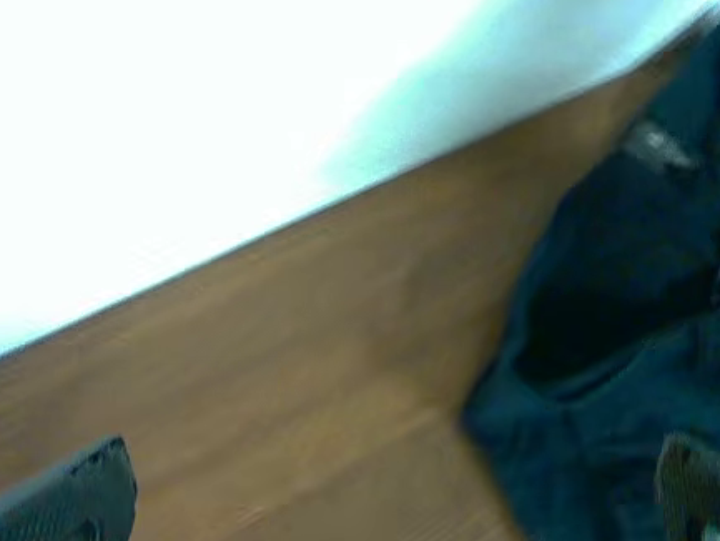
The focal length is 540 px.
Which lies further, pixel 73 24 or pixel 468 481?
pixel 468 481

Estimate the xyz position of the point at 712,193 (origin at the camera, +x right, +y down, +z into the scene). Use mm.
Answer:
(228, -50, 332)

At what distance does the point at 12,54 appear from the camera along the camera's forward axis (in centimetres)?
19.1

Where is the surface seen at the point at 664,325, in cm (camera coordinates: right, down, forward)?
(17.4, 3.1, 29.6)

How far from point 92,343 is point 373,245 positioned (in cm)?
17.4

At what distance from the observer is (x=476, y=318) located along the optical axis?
12.39 inches

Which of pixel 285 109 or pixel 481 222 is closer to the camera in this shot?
pixel 285 109

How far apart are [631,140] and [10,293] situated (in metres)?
0.382

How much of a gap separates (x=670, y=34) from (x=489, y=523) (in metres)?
0.371

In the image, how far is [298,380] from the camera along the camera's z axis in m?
0.305

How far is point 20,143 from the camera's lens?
0.724 ft

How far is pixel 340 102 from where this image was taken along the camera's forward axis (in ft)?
0.935

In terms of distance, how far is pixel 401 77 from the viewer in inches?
11.46

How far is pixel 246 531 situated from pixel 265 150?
195mm

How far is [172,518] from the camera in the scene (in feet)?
0.914

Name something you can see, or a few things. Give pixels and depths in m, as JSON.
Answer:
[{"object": "white wall", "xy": [117, 105], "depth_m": 0.226}]

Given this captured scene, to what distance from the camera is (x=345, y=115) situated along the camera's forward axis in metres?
0.295

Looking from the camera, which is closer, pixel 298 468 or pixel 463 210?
pixel 298 468
